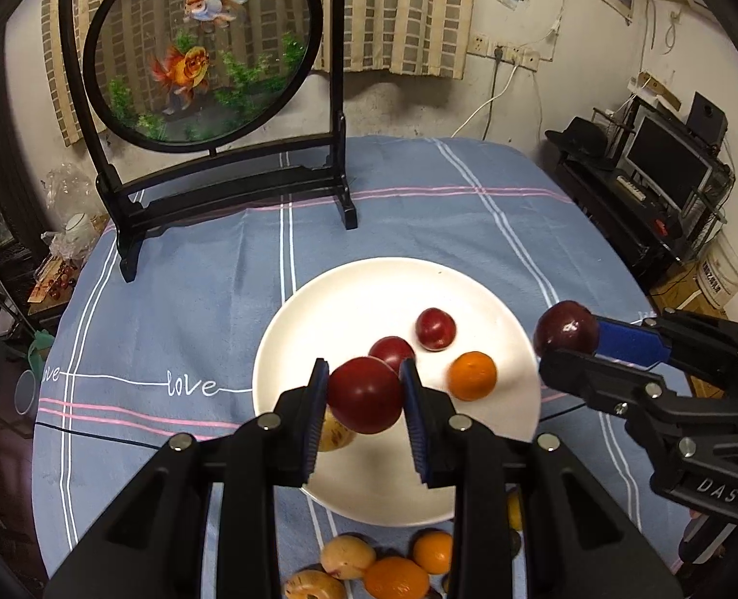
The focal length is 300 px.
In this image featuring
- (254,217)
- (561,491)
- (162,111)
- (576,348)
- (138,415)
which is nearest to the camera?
(561,491)

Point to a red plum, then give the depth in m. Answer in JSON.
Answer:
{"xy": [364, 395], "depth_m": 0.107}

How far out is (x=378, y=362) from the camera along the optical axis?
11.7cm

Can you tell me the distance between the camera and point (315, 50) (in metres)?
0.25

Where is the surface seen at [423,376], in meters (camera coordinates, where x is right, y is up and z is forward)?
(0.051, -0.071, 0.267)

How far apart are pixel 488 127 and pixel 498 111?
8.4cm

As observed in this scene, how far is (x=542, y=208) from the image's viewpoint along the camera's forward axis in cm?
42.7

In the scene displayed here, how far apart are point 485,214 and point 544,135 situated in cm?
106.2

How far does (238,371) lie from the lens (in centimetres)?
26.4

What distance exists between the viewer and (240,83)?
259 mm

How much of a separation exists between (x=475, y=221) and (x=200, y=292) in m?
0.38

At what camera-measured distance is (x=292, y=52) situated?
248 mm

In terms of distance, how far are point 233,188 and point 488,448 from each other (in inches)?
16.70

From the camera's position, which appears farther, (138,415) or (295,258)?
(295,258)

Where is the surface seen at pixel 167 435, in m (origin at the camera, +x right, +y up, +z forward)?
(-0.189, -0.131, 0.213)

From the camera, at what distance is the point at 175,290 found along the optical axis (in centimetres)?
31.3

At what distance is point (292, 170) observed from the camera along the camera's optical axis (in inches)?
14.95

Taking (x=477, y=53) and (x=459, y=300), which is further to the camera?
(x=477, y=53)
